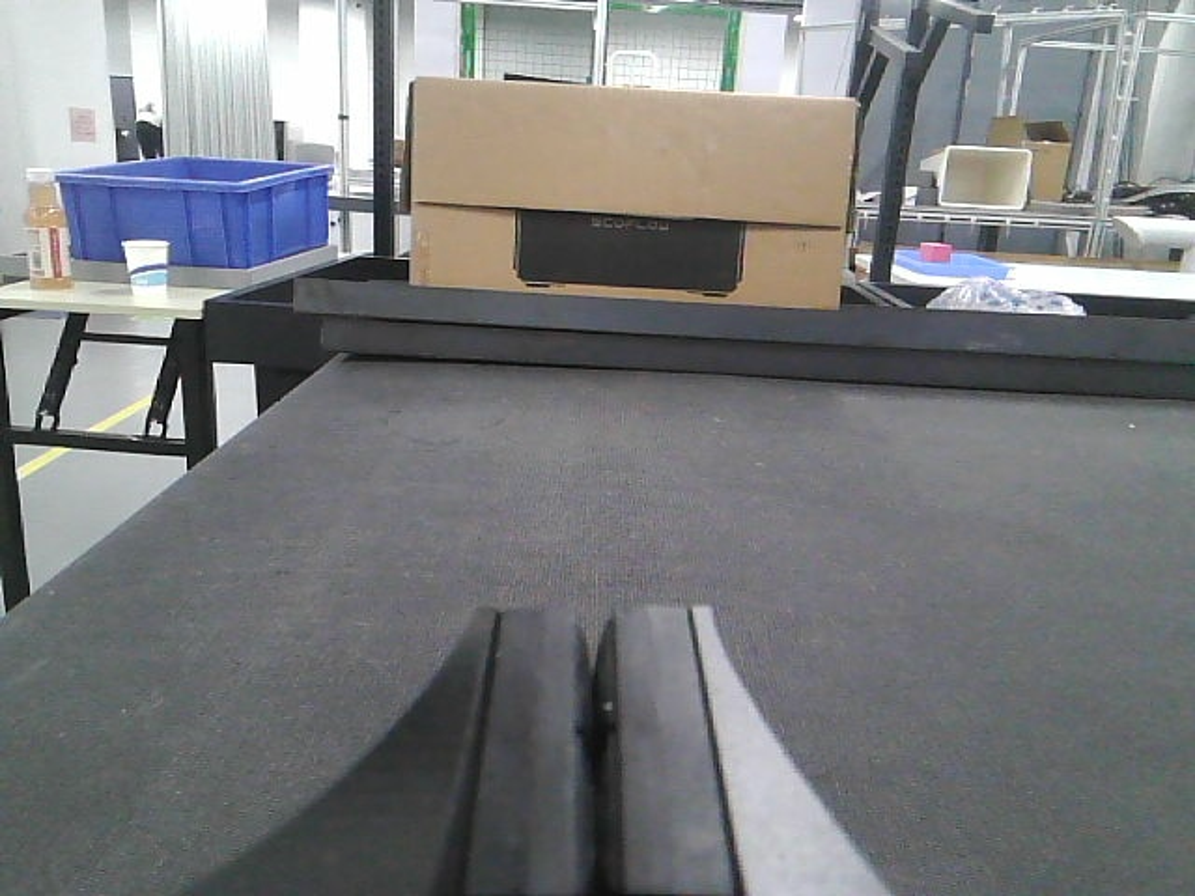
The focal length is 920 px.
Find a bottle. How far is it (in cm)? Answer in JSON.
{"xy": [47, 226], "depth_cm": 141.5}
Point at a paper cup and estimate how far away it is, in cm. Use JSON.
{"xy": [144, 264], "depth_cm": 141.9}
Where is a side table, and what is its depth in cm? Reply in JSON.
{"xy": [92, 301], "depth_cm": 137.0}
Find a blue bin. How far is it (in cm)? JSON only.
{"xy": [187, 210], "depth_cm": 148.6}
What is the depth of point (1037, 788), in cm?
36.6
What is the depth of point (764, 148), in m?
0.936
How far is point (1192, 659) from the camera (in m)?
0.463
